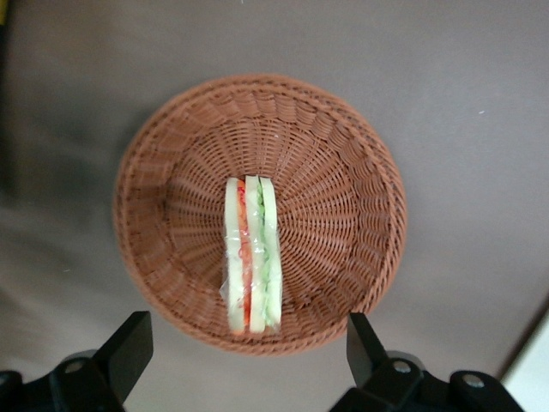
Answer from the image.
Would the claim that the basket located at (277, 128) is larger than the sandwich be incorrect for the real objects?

No.

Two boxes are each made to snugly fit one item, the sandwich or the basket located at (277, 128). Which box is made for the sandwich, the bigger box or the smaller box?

The smaller box.

